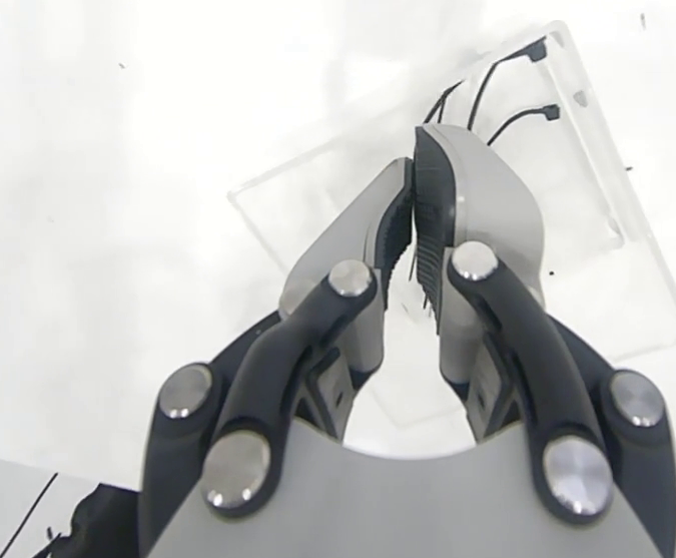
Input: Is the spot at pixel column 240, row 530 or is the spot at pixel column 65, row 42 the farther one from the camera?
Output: the spot at pixel column 65, row 42
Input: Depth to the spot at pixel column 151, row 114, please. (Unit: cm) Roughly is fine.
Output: 16 centimetres
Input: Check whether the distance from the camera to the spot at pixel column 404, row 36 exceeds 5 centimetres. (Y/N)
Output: Y
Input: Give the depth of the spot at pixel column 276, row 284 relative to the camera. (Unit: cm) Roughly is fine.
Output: 19 centimetres
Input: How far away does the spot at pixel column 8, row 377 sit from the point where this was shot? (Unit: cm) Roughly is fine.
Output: 26 centimetres
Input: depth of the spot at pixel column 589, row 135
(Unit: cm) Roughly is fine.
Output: 13 centimetres
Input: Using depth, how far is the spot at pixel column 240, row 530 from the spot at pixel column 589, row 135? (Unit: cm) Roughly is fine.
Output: 13 centimetres
